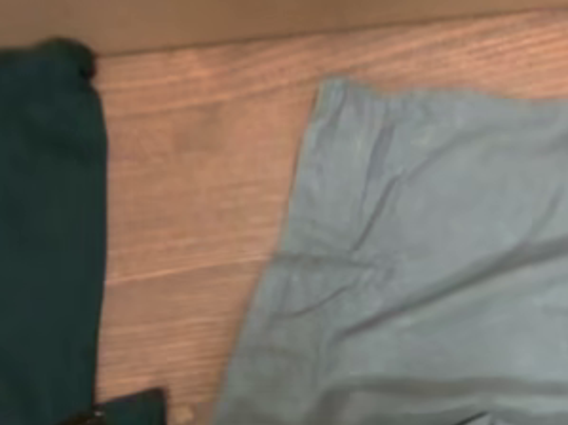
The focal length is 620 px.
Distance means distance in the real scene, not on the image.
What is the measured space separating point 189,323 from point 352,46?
230mm

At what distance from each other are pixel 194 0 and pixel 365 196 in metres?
0.17

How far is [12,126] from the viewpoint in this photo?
1.519 feet

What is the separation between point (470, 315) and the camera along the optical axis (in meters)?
0.40

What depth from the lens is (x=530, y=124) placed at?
42.5 cm

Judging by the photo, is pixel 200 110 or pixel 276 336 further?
pixel 200 110

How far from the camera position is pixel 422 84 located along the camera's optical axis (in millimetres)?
447

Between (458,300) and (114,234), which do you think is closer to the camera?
(458,300)

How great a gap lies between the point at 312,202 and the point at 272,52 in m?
0.12

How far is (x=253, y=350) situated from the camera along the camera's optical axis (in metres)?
0.42

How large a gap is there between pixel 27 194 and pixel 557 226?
361 millimetres

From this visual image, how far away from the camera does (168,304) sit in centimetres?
43.6

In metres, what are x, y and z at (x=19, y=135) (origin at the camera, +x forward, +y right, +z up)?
(0.463, -0.174, 0.051)

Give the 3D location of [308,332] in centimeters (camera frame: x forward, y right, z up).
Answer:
(41.5, 1.8, -8.1)

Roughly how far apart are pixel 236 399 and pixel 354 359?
0.08 metres

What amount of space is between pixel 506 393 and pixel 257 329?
0.17 meters

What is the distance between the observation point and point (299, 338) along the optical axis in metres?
0.41

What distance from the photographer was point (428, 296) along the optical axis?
1.336ft

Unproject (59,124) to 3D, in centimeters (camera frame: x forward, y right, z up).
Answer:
(46.6, -15.0, 6.0)

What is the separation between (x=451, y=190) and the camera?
1.388ft

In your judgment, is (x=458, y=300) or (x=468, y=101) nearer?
(x=458, y=300)
